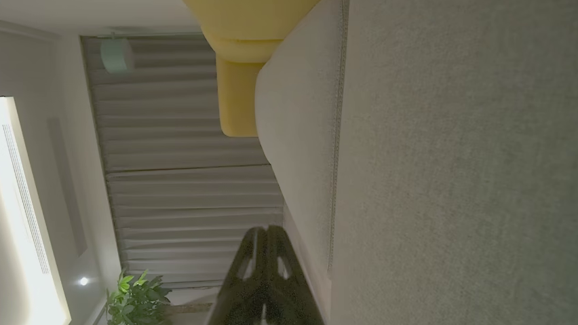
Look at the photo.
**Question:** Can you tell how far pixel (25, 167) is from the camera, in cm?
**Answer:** Roughly 279.0cm.

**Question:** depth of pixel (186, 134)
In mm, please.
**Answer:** It's roughly 3792mm from the lens.

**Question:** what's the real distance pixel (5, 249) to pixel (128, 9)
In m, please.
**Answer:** About 2.240m, straight-line.

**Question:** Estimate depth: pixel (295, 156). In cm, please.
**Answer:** 78.7cm, roughly.

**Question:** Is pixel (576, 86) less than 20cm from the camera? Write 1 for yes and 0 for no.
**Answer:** 1

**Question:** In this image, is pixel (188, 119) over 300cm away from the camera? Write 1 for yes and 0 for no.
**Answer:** 1

